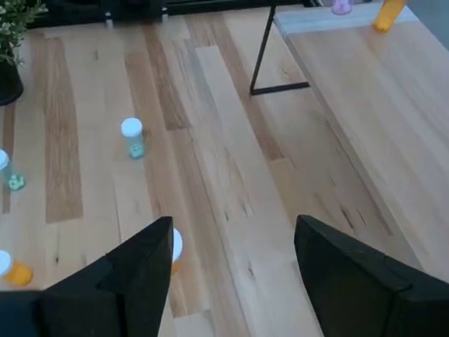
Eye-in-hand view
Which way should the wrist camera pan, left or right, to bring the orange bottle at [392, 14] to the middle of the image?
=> right
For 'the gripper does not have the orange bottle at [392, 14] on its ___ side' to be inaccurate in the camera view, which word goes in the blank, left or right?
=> right
